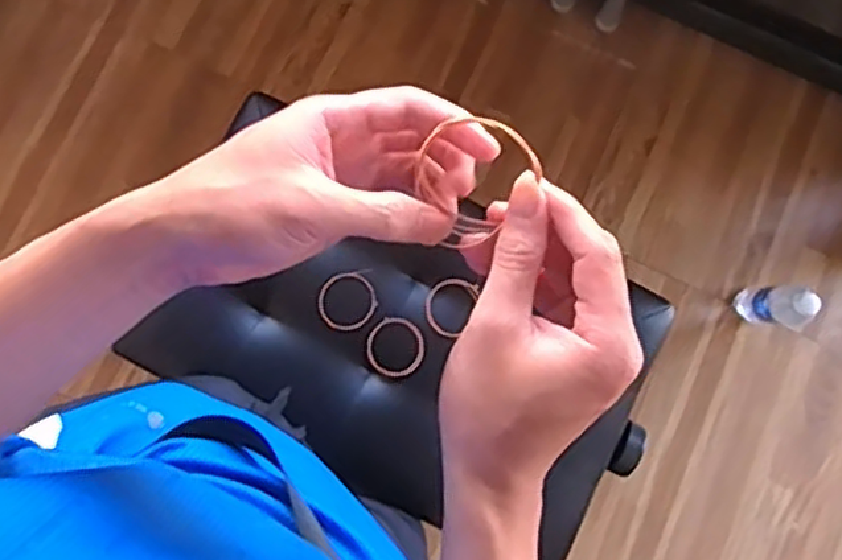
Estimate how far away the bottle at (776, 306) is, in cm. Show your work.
Opposite edges: (733, 296), (819, 313)
Physical span ≈ 13.9 cm
Span in the image = sqrt((819 - 733)^2 + (313 - 296)^2) = 88 px
Focal length ≈ 810 px
Depth = focal length * physical span / span in the image = 810 * 13.9 / 88 = 127.9 cm
